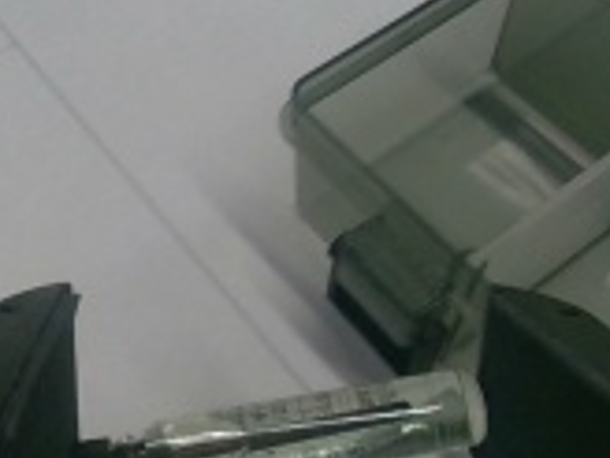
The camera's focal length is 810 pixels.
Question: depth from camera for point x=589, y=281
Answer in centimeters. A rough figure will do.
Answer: 18 centimeters.

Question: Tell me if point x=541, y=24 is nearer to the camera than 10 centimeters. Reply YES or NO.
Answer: NO

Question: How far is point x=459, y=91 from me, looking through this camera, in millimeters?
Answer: The depth is 207 millimeters.

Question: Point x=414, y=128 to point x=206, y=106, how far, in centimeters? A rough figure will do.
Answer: Somewhere around 5 centimeters.

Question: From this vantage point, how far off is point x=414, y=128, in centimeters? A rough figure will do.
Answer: Somewhere near 20 centimeters.

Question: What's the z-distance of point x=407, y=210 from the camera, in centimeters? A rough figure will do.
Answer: Looks like 14 centimeters.

